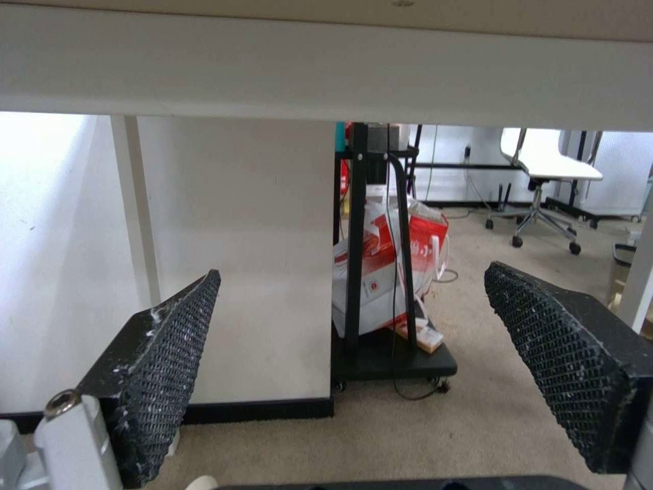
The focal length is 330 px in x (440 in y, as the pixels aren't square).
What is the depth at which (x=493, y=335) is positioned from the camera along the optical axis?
54.54 inches

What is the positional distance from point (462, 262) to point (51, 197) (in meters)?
1.91

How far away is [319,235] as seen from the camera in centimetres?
84.3

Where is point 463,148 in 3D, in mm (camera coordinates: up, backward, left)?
(679, -2940, -1237)

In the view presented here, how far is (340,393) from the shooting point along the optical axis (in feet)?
3.48

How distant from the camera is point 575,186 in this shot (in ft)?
9.18

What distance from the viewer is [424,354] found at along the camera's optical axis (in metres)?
1.07

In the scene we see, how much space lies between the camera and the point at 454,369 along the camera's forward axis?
3.412 feet

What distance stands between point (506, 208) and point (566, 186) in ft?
1.70

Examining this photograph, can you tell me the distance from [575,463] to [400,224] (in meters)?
0.70

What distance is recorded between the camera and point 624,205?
9.137 feet

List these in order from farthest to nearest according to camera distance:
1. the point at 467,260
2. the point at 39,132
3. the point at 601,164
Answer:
the point at 601,164, the point at 467,260, the point at 39,132

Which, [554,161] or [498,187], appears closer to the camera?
[554,161]

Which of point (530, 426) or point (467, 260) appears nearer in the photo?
point (530, 426)

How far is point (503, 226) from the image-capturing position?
2.56 m

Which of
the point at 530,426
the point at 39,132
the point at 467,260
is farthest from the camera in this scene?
the point at 467,260

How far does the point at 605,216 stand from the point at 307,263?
318.7 centimetres

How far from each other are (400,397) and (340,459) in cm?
28.3

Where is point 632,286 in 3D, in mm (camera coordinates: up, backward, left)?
(-67, -830, -781)

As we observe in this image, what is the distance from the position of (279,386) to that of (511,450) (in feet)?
2.24

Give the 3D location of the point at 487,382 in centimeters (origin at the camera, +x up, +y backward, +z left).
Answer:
(-34.5, -115.0, -56.7)

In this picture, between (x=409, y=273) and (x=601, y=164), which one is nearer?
(x=409, y=273)

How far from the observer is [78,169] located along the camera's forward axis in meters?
0.74
